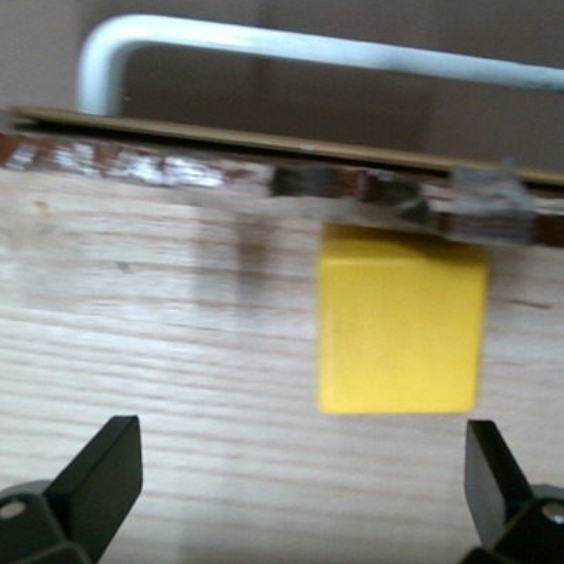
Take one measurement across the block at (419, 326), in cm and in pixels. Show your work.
True size ~ 4.9 cm
Edges: (317, 317), (481, 332)
Size in the image = sqrt((481 - 317)**2 + (332 - 317)**2) = 165 px
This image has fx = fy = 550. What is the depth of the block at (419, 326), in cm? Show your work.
Distance = focal length * true size / size in the image = 550 * 4.9 / 165 = 16.3 cm
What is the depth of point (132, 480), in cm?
14.4
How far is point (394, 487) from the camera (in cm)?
23.8
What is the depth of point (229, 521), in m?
0.243
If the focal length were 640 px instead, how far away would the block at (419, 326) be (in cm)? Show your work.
Distance = focal length * true size / size in the image = 640 * 4.9 / 165 = 19.0 cm
